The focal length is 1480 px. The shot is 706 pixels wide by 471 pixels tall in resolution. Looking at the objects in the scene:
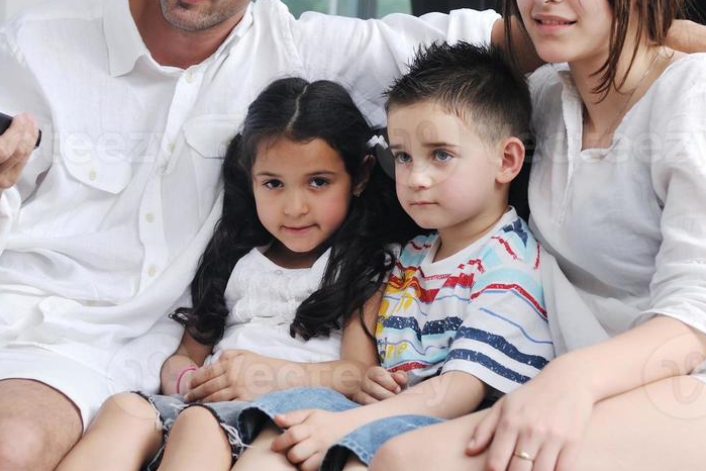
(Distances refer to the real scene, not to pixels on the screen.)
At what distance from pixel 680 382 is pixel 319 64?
0.70 m

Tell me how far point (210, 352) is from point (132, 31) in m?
0.42

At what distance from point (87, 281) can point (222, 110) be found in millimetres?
274

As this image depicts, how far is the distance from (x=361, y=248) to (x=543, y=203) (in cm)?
22

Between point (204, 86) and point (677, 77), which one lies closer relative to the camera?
point (677, 77)

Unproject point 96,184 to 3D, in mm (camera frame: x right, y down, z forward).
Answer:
(-318, -63, 1820)

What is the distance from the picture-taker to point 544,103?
1.73m

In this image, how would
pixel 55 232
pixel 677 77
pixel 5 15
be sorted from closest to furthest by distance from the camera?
pixel 677 77 → pixel 55 232 → pixel 5 15

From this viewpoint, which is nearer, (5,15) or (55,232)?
(55,232)

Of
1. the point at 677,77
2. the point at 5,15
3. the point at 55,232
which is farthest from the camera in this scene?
the point at 5,15

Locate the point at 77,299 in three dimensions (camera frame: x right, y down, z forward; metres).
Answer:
(-0.34, 0.08, 1.79)

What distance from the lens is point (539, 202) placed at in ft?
5.51

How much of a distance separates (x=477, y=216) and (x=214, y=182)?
347 millimetres

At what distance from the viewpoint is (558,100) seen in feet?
5.61

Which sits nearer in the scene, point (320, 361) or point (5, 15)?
point (320, 361)

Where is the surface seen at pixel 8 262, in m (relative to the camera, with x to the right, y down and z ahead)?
(-0.43, 0.03, 1.81)

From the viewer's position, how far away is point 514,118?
66.2 inches

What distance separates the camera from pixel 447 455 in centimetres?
134

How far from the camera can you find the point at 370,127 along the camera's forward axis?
6.03 ft

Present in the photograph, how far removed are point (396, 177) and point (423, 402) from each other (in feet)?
0.87

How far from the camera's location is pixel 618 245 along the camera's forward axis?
159 centimetres

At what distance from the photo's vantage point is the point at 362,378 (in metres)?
1.67

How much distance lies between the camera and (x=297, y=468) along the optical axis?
1.50 metres
